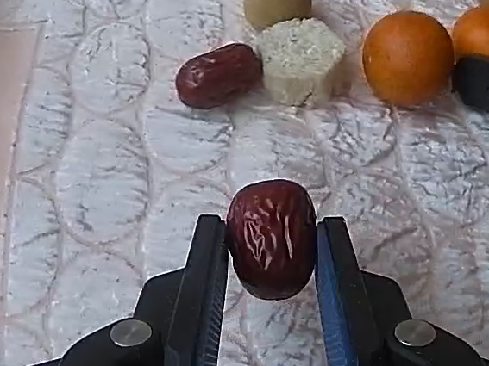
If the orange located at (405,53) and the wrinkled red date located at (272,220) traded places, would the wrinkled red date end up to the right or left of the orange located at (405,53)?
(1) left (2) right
(2) right
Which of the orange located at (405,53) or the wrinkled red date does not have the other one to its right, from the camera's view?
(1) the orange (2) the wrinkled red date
(1) the orange
